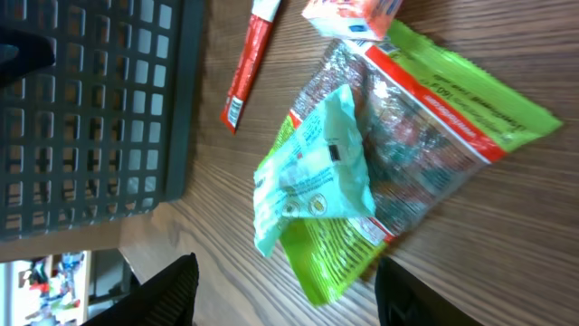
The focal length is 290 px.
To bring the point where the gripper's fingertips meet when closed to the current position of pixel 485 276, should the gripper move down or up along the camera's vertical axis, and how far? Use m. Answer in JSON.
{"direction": "down", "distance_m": 0.026}

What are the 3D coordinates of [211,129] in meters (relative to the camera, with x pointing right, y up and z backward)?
(-0.096, 0.042, -0.372)

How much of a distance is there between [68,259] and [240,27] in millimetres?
1835

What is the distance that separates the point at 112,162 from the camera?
34.7 centimetres

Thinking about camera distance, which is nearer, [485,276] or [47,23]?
[485,276]

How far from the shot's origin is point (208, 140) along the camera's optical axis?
37.8 centimetres

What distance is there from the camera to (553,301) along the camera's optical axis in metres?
0.135

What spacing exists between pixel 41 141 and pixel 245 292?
260mm

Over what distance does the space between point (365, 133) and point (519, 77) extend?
81mm

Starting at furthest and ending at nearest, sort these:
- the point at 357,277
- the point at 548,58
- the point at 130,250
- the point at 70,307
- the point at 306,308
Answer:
1. the point at 70,307
2. the point at 130,250
3. the point at 306,308
4. the point at 357,277
5. the point at 548,58

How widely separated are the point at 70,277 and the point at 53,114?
176.0 centimetres

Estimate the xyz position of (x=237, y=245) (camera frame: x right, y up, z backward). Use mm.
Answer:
(-55, -93, -326)

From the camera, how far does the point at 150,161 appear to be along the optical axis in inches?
14.98

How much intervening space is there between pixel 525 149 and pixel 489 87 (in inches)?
1.40

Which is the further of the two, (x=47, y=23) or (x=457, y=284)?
(x=47, y=23)

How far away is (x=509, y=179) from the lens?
147 millimetres

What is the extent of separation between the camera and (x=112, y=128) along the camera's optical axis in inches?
13.34

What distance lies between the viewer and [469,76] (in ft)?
0.512

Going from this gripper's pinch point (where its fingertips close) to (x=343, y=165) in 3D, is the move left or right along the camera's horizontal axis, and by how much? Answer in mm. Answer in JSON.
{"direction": "right", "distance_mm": 31}

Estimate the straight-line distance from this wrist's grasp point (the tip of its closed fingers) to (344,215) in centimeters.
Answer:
7.0

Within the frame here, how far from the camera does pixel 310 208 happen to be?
0.548 feet

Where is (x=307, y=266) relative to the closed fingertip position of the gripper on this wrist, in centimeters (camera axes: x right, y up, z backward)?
(1.6, -4.4, -12.6)

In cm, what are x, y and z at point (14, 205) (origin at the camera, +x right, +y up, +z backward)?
(-27.1, -4.3, -29.0)

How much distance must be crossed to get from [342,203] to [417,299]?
0.090 meters

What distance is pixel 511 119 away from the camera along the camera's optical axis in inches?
5.43

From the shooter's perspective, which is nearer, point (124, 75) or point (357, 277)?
point (357, 277)

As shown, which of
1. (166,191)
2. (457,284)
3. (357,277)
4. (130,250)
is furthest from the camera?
(130,250)
